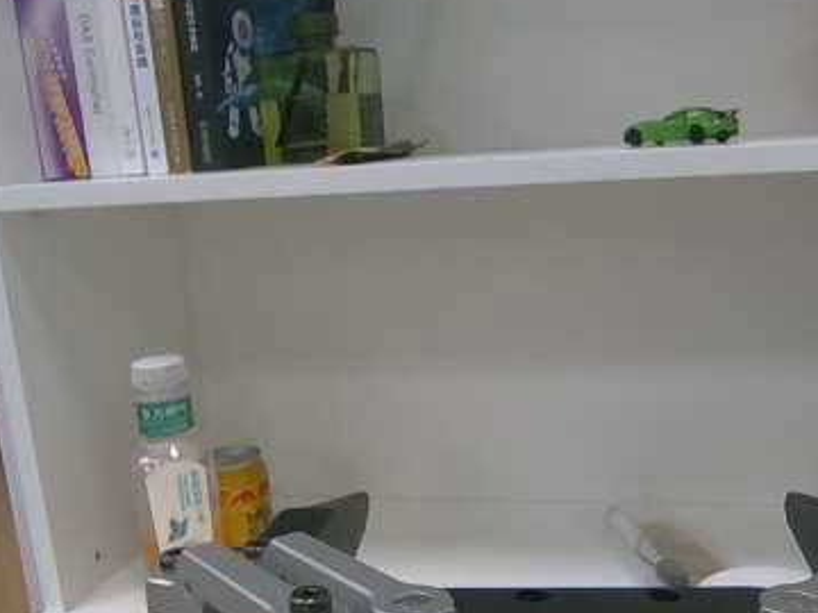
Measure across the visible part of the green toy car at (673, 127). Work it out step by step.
Real size ≈ 7.9 cm
Edges: (625, 130), (738, 123)
Size in the image = √((738 − 625)² + (130 − 123)²) = 113 px
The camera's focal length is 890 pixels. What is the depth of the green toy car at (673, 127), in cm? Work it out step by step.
Depth = focal length × real size / size in the image = 890 × 7.9 / 113 = 62.2 cm
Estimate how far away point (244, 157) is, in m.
0.698
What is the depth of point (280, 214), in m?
0.866
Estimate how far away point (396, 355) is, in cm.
87.7
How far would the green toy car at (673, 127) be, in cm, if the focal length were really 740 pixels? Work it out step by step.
Depth = focal length × real size / size in the image = 740 × 7.9 / 113 = 51.7 cm
